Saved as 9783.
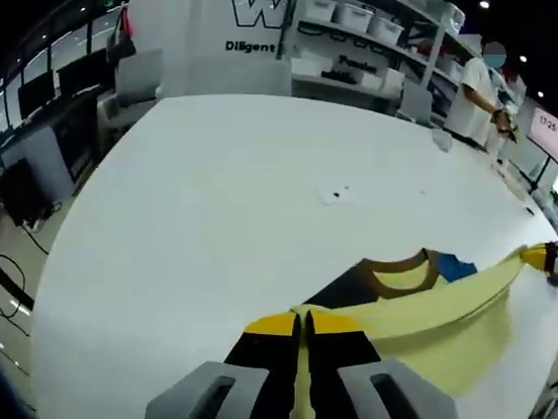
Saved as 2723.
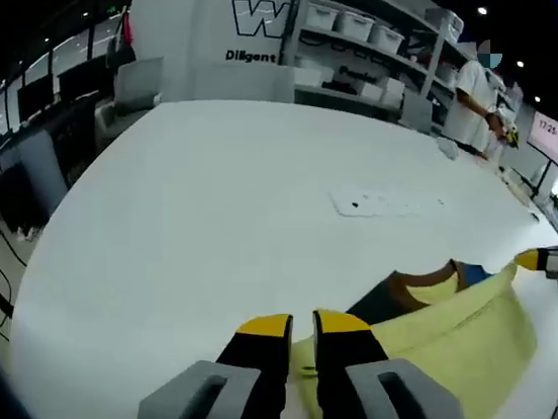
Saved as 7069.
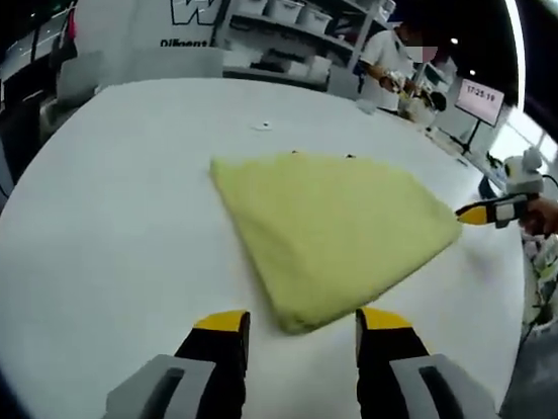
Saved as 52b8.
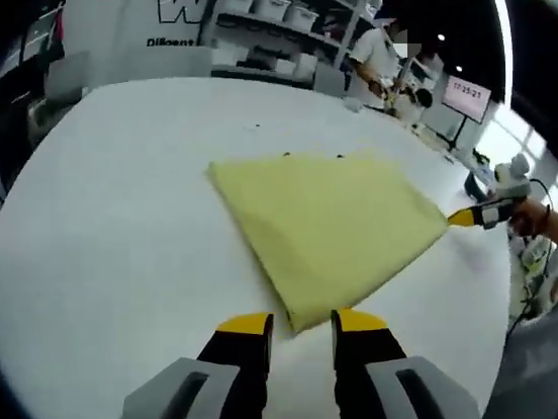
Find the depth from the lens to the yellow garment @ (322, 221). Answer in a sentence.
As far as I can tell, the yellow garment @ (322, 221) is 0.23 meters from the camera.

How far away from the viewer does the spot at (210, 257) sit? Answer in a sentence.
The camera is separated from the spot at (210, 257) by 0.17 meters.

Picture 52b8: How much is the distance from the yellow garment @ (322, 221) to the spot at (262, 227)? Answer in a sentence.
Going straight from the yellow garment @ (322, 221) to the spot at (262, 227) covers 0.07 meters.

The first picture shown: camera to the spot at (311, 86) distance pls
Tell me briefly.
The depth at the spot at (311, 86) is 2.08 meters.

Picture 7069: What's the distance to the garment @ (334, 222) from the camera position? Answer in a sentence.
The z-distance from the camera to the garment @ (334, 222) is 0.21 meters.

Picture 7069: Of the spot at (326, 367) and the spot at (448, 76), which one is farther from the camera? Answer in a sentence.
Of the spot at (448, 76) and the spot at (326, 367), the more distant from the viewpoint is the spot at (448, 76).

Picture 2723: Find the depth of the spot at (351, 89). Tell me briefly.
The depth of the spot at (351, 89) is 1.73 meters.

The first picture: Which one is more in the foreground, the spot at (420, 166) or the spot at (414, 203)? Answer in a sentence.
Of the spot at (420, 166) and the spot at (414, 203), the one in front from the camera's view is the spot at (414, 203).

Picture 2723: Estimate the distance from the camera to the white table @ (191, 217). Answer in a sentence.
As far as I can tell, the white table @ (191, 217) is 0.24 meters from the camera.

